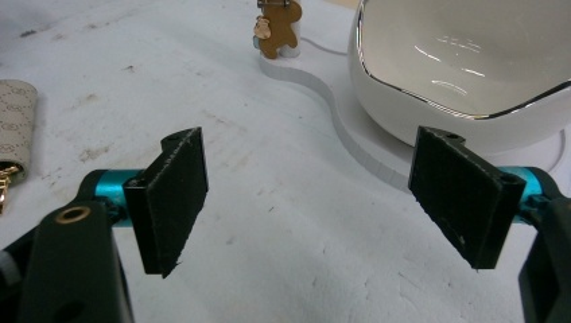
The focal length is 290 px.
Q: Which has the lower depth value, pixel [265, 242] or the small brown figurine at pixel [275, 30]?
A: Pixel [265, 242].
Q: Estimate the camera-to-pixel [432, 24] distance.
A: Approximately 221 mm.
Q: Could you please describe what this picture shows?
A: Two black gripper fingers with teal parts reach over a scuffed white surface, with a white bowl, a wavy-edged white piece, a small brown figurine and a beige patterned item with a gold-coloured clasp around them.
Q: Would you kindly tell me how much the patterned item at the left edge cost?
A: I'm sorry, but the photo doesn't show what that item cost, so I can't tell.
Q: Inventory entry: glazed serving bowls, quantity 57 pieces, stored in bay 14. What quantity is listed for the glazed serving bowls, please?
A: 57 pieces
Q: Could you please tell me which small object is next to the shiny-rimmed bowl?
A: A small brown figurine is next to the bowl.
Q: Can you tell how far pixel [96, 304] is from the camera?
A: Approximately 46 mm.
